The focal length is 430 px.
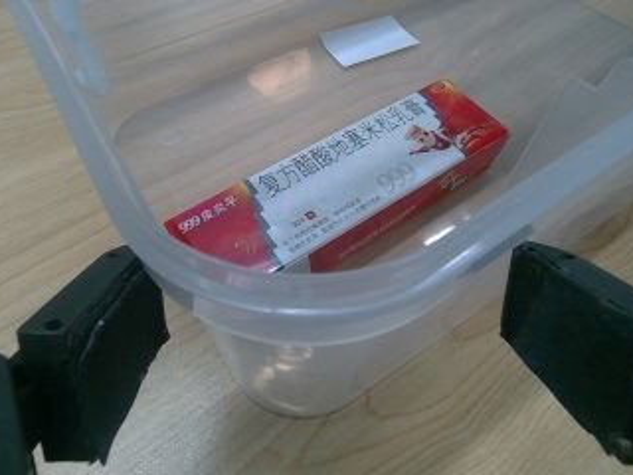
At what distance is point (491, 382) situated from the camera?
0.511 ft

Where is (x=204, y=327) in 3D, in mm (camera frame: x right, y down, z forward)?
(-42, 34, 160)

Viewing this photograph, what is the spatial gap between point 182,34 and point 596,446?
0.284 meters

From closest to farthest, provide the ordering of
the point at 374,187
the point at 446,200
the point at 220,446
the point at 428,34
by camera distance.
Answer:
the point at 220,446
the point at 374,187
the point at 446,200
the point at 428,34

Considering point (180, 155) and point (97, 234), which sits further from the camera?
point (180, 155)

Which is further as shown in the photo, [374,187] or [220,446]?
[374,187]

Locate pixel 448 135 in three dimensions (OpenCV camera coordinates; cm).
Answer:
(5.4, -4.2, 18.2)

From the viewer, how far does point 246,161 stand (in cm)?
20.6

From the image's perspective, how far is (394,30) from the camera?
0.271 m

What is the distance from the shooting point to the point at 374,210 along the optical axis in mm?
162

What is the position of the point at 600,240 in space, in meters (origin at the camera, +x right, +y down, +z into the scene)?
(0.124, 0.001, 0.196)

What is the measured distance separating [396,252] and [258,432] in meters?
0.089

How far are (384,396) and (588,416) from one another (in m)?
0.086

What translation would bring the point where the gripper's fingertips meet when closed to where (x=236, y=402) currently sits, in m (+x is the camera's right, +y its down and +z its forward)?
(-0.030, 0.050, 0.033)

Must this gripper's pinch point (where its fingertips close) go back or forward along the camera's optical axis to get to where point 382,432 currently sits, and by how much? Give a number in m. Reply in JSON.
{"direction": "forward", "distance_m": 0.030}

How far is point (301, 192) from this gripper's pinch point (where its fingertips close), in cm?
5.4

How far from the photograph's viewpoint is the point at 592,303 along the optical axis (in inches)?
2.64

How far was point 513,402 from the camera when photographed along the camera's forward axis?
0.500 ft

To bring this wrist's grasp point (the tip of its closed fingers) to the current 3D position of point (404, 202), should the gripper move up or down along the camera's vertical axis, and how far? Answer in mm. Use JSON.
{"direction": "up", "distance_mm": 21}

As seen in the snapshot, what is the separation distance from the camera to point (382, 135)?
0.179 m

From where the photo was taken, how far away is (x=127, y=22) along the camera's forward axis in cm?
26.4

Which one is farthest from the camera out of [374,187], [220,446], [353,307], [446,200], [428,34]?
[428,34]

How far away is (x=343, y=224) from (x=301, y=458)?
79 mm

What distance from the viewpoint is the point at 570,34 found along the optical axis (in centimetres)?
27.6

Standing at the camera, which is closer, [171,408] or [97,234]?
[171,408]

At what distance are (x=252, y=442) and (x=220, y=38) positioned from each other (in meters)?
0.227

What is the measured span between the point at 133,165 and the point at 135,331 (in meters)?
0.141
